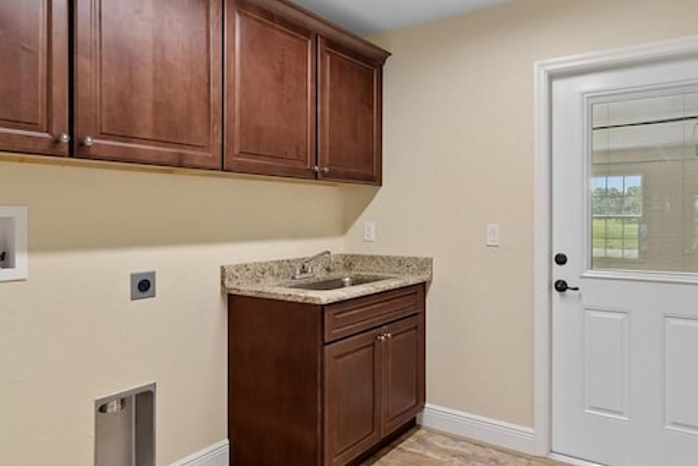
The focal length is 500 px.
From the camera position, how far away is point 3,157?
1.72 meters

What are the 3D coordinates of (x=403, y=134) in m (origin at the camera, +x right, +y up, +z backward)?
(0.34, 0.62, -3.14)

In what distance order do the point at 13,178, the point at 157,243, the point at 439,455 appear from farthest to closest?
the point at 439,455 > the point at 157,243 > the point at 13,178

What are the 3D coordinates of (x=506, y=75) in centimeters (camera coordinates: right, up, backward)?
(88, 87, -274)

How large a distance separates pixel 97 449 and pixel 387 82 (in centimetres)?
249

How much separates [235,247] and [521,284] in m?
1.55

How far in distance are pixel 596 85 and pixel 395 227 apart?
1.39m

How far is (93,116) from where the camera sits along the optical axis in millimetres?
1742

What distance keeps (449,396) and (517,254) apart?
0.95 metres

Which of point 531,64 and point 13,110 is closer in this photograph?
point 13,110

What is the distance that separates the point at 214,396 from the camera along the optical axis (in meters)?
2.58

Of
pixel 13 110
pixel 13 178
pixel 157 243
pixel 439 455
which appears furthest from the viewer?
pixel 439 455

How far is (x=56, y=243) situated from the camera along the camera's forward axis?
197 centimetres

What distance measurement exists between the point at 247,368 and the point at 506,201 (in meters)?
1.63

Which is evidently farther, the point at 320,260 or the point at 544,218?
the point at 320,260

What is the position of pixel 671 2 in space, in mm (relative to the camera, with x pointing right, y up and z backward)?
(1517, 1086, -2279)

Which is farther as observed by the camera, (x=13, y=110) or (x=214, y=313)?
(x=214, y=313)

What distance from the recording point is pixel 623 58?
7.84ft

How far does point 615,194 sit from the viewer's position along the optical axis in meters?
2.52

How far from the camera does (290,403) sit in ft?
7.79

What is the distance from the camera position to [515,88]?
8.89 feet

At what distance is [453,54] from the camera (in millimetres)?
2915

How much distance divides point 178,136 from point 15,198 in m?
0.60
